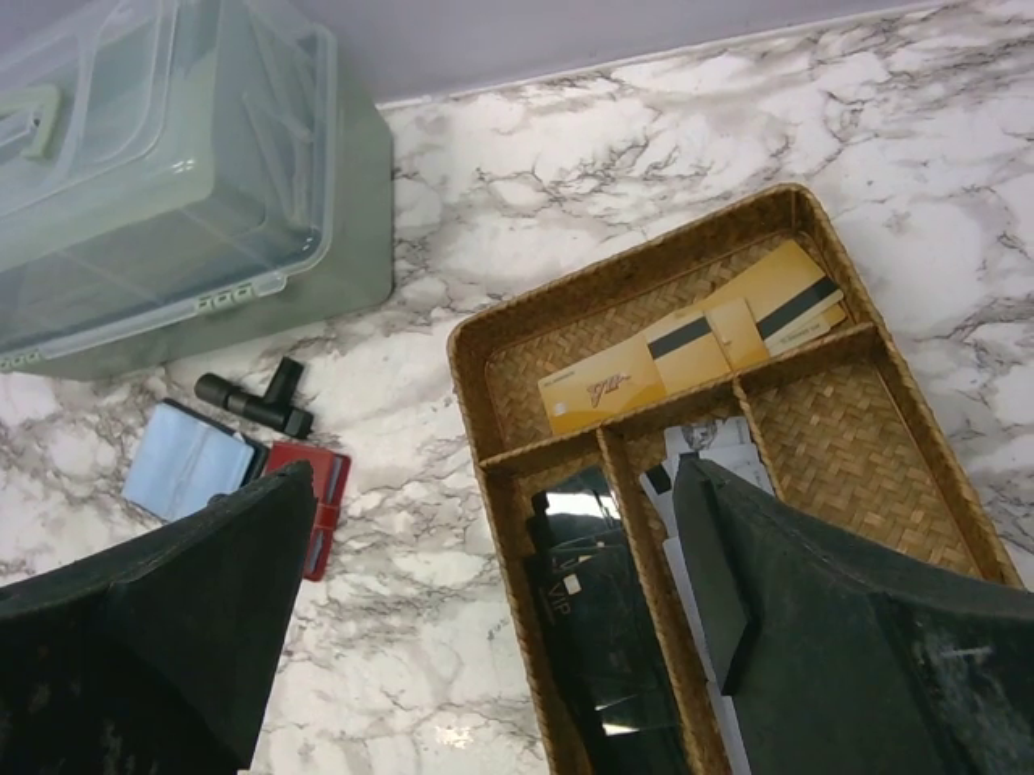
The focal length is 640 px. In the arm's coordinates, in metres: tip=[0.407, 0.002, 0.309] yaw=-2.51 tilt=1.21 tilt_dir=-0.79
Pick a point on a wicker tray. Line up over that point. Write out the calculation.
Wicker tray: pixel (849, 439)
Where the gripper would land: (687, 548)
Offset right in the image ≈ 0.103 m
Offset up in the image ≈ 0.060 m
Image right, in the arm's axes = (cos(yaw), sin(yaw)) = (cos(-2.51), sin(-2.51)) = (-0.807, -0.590)
Image up, in the arm's axes = (-sin(yaw), cos(yaw)) = (0.590, -0.807)
Move = offset right * image right + offset up * image up = 0.103 * (-0.807, -0.590) + 0.060 * (0.590, -0.807) = (-0.048, -0.109) m
Target = tip + move = (0.407, 0.002) + (-0.048, -0.109) = (0.359, -0.107) m
Length of the move = sqrt((-0.048)^2 + (-0.109)^2) = 0.119 m
Already lined up (within 0.02 m)? 0.119 >= 0.02, so no
